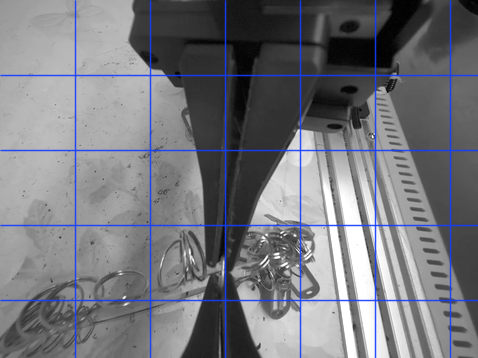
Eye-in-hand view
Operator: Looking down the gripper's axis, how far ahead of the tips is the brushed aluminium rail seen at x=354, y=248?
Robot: about 10.0 centimeters
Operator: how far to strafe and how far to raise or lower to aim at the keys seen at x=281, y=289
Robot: 5.9 centimeters right, 9.0 centimeters down
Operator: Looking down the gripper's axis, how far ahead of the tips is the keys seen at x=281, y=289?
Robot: about 6.1 centimeters
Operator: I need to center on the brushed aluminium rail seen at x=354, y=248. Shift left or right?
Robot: right
